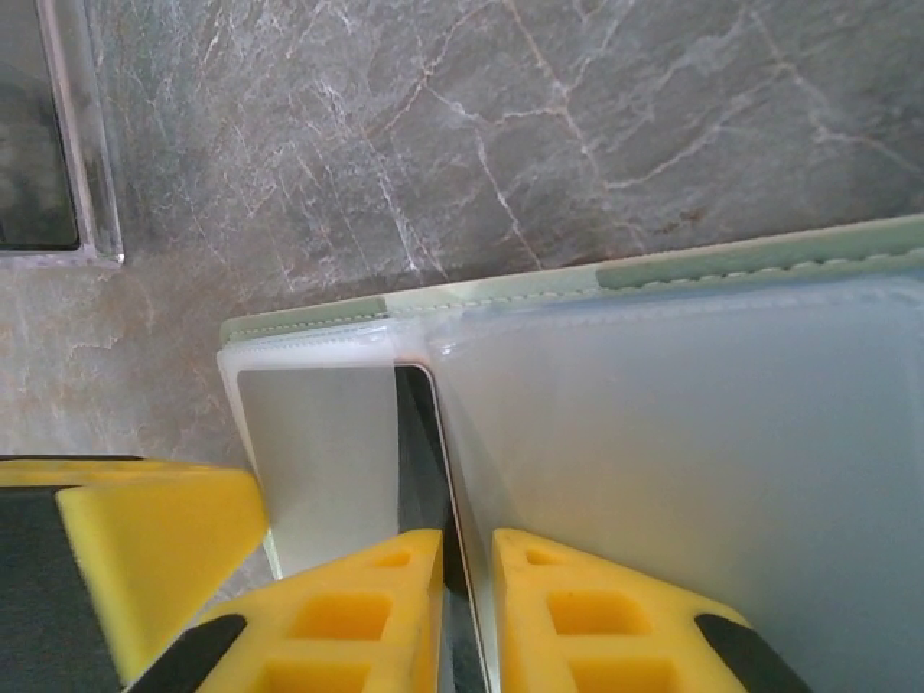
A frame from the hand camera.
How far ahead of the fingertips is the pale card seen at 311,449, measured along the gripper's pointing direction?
approximately 2.8 centimetres

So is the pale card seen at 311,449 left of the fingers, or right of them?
left

